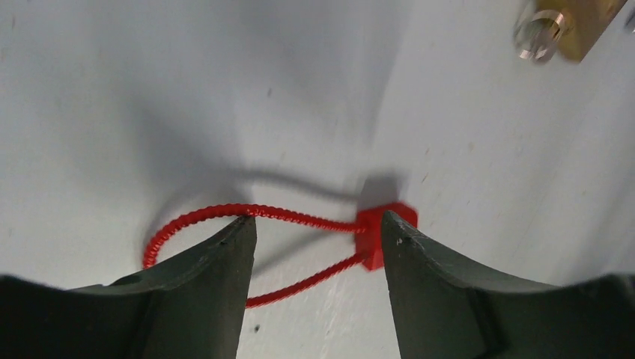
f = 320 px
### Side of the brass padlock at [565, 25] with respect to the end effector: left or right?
Right

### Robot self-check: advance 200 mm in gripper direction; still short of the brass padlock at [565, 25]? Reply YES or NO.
NO

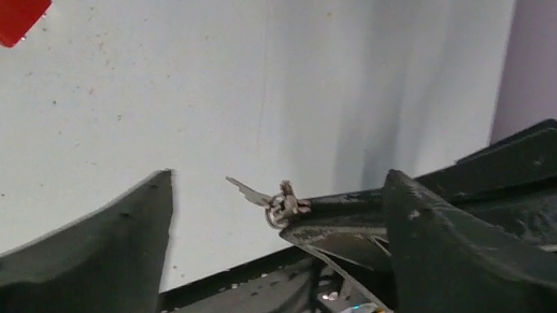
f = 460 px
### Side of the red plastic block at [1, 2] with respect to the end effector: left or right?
Left

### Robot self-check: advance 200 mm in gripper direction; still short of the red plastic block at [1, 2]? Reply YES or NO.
NO

